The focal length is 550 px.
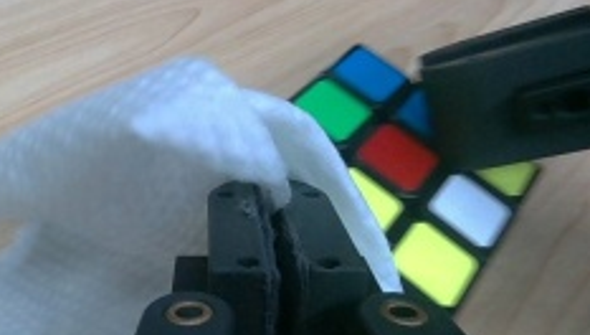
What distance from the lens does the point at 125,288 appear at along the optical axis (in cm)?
10.6

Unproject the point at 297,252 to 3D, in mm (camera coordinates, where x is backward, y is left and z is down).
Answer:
(-74, 0, 11)

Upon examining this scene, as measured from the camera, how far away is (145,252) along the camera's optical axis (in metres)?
0.103

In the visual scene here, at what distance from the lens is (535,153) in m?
0.122

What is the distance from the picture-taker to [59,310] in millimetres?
109

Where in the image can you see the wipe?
(120,181)

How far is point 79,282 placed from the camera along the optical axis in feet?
0.364

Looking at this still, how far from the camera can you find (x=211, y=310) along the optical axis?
6.3cm

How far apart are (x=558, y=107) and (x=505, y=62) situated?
1.4 centimetres

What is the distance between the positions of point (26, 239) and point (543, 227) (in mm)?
176

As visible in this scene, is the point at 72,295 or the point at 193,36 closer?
the point at 72,295

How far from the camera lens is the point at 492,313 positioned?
182 mm

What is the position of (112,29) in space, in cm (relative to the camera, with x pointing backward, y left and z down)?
(-20.8, 7.0, -5.3)

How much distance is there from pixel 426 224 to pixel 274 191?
0.146ft

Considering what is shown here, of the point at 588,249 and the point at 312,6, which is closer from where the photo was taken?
the point at 588,249

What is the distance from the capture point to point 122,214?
97 millimetres

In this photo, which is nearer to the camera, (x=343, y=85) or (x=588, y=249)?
(x=343, y=85)

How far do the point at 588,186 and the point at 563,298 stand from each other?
5.8 cm
